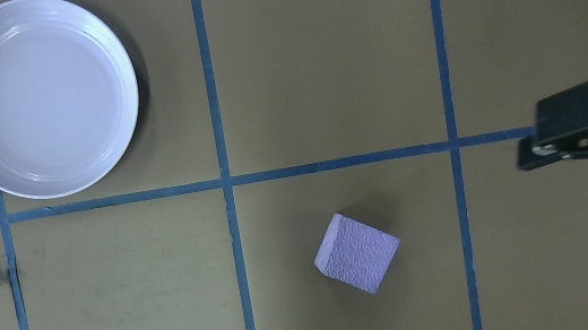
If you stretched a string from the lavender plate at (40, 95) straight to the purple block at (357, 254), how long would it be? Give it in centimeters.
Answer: 36.1
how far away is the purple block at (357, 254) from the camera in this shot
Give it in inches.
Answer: 19.4
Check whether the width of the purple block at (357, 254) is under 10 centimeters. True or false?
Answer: True
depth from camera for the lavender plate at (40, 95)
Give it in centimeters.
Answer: 54.1
